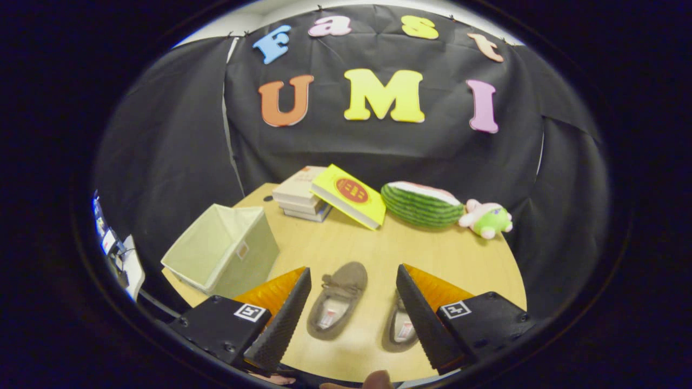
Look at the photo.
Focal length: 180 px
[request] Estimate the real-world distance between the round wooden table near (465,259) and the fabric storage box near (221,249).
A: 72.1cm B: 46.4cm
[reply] A
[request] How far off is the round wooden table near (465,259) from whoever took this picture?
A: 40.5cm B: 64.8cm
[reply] A
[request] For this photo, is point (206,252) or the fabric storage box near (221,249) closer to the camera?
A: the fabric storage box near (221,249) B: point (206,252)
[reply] B
